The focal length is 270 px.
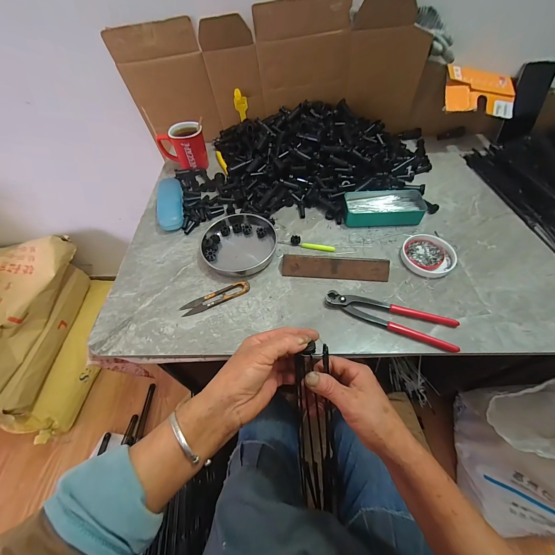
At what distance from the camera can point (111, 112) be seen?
1.386 meters

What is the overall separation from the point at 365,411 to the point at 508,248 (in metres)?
0.462

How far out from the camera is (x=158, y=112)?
733 mm

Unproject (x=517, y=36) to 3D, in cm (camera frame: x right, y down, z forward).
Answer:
(89.8, -90.4, 100.5)

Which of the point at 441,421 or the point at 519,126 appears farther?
the point at 441,421

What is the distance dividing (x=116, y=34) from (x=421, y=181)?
2.493 feet

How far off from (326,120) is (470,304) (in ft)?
1.669

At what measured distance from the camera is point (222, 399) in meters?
0.260

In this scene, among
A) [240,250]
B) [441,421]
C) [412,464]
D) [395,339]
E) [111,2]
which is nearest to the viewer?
[412,464]

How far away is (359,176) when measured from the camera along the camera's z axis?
2.010ft

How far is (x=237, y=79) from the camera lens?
65.9 cm

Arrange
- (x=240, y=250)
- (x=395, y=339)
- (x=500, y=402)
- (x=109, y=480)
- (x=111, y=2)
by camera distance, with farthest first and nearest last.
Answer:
(x=111, y=2) → (x=500, y=402) → (x=240, y=250) → (x=395, y=339) → (x=109, y=480)

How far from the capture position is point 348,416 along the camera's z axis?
0.949 feet

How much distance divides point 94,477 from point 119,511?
0.036 m

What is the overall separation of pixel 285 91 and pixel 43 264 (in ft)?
3.444

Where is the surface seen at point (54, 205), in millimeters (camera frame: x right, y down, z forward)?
(-1158, -372, 1393)

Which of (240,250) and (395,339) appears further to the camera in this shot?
(240,250)

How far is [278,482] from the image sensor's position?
0.478 metres

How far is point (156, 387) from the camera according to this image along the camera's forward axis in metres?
1.159

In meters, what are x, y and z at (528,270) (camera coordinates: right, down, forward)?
(0.452, -0.013, 0.482)

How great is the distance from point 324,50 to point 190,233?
51.0cm

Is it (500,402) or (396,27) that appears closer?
(396,27)

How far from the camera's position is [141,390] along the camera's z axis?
1.131 meters
